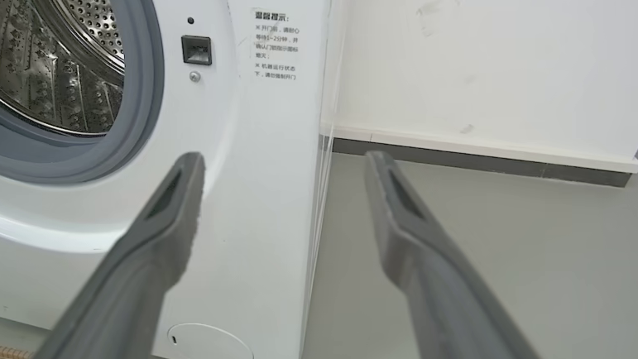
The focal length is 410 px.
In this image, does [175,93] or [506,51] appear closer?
[175,93]

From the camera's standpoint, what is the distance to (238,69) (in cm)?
28.0

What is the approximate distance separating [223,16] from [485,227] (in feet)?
2.43

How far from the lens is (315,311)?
68.5cm

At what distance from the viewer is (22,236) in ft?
1.46

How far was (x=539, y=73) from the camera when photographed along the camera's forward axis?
2.780 ft

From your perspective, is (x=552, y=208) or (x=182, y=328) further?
(x=552, y=208)

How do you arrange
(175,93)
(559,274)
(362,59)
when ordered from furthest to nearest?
(362,59), (559,274), (175,93)

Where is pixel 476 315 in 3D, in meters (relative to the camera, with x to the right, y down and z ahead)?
(0.027, 0.023, 0.074)

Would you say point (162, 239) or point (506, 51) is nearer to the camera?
point (162, 239)

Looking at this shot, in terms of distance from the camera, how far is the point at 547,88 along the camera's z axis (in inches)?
34.04

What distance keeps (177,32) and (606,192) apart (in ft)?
3.36

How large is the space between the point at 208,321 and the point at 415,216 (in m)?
0.46

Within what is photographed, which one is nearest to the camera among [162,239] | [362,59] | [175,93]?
[162,239]

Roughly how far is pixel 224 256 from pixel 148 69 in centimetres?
19.8

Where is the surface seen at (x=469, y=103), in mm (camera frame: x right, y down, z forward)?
(327, -167, 910)

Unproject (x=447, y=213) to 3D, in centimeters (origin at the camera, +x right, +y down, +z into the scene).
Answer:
(26.4, 6.7, 88.4)

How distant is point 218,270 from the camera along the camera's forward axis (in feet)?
1.39

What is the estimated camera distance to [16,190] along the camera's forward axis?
1.390ft

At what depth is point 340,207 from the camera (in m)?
0.88

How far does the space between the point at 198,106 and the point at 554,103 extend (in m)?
0.82

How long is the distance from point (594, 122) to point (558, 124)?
69mm

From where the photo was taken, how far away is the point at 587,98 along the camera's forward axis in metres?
0.86
